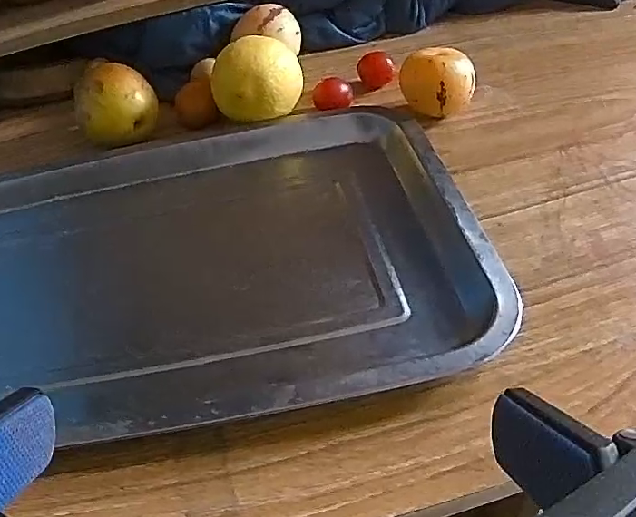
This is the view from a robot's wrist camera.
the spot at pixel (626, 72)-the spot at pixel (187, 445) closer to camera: the spot at pixel (187, 445)
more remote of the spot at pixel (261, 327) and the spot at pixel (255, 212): the spot at pixel (255, 212)
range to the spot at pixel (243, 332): 29 cm
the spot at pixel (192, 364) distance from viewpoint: 28 cm
